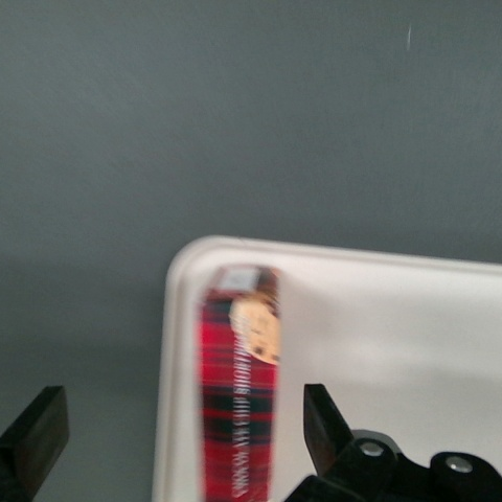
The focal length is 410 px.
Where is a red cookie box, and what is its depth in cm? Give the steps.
Position in the image: (238, 408)
Opposite edges: (201, 383), (275, 383)
Span in the image = 275 - 201 = 74 px
Actual span ≈ 3.1 cm
Depth = focal length × actual span / span in the image = 410 × 3.1 / 74 = 17.2 cm
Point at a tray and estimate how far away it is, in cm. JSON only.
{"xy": [418, 334], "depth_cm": 23.4}
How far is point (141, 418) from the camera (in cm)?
26.3
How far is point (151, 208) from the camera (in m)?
0.24
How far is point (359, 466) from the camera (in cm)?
9.5
